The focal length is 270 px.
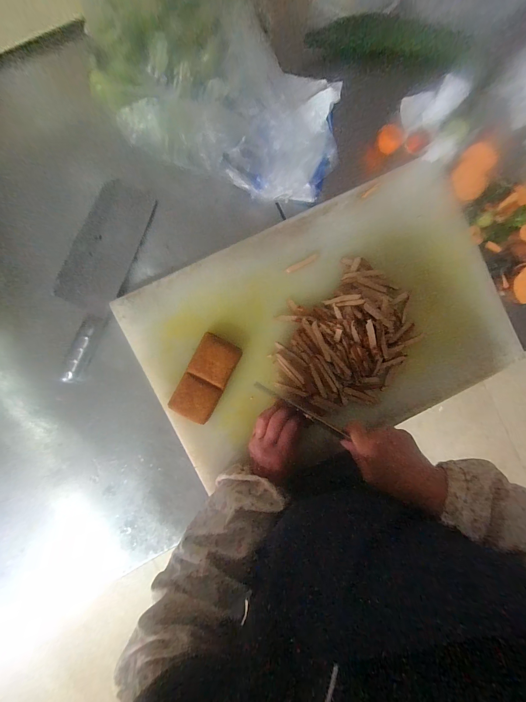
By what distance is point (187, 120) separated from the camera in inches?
13.71

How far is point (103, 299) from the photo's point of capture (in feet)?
1.361

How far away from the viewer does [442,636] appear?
0.249 meters

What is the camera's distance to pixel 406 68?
43.9 cm

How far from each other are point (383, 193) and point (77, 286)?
50.6cm

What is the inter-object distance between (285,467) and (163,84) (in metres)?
0.528

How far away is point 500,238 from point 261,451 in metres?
0.525

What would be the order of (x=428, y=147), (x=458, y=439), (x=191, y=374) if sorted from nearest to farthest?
(x=191, y=374)
(x=428, y=147)
(x=458, y=439)

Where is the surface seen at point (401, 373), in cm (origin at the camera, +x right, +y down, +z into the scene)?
(22.4, 3.6, 42.9)

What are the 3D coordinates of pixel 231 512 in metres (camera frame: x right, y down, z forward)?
(-0.039, 0.203, 0.333)

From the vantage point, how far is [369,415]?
42.5 centimetres

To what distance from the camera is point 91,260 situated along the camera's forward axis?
416mm

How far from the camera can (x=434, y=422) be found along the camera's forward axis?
1.315 meters

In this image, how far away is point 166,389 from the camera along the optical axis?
41.1 cm

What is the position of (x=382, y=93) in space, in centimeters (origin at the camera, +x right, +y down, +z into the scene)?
(20.3, -43.9, 45.4)

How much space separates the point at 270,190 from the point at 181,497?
1.655 feet

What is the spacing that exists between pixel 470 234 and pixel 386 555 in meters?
0.491

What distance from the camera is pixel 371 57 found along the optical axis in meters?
0.441

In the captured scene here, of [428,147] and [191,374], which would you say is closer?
[191,374]

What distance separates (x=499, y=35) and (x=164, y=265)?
0.673 meters

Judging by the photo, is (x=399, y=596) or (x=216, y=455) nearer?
(x=399, y=596)

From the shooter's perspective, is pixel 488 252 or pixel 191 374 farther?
pixel 488 252

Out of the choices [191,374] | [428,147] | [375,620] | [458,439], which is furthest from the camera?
[458,439]
